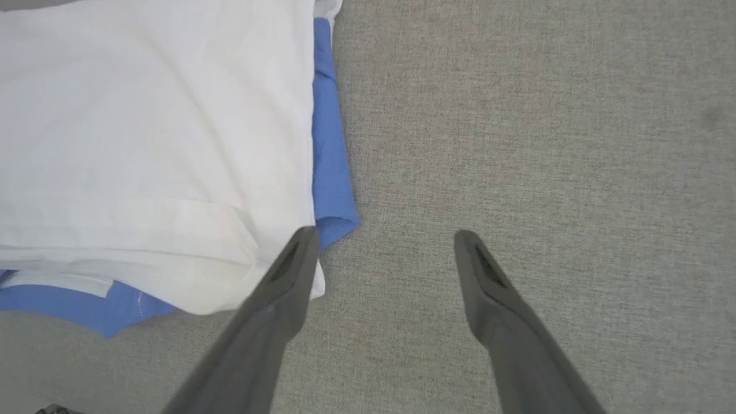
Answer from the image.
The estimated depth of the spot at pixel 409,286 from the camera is 17.1 centimeters.
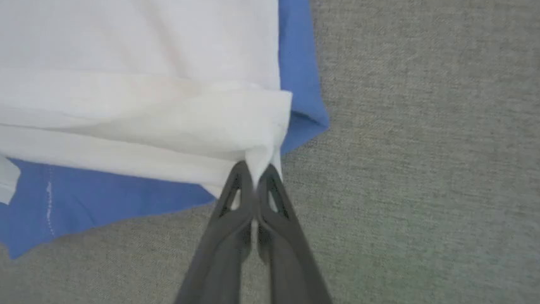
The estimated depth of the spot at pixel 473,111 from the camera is 11.6 centimeters.
